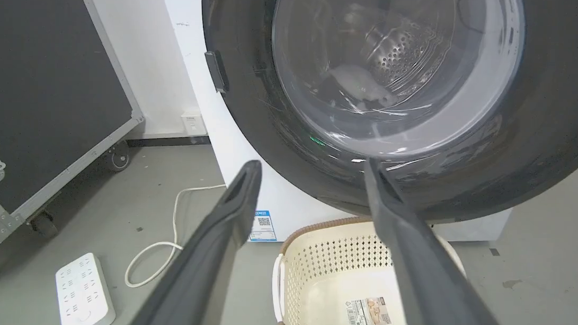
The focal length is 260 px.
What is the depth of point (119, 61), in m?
0.97
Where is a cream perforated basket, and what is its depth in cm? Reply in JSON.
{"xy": [332, 268], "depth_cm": 57.8}
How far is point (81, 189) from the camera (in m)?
0.96
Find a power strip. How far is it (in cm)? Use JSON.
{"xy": [86, 306], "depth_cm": 54.5}
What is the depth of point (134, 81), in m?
1.02
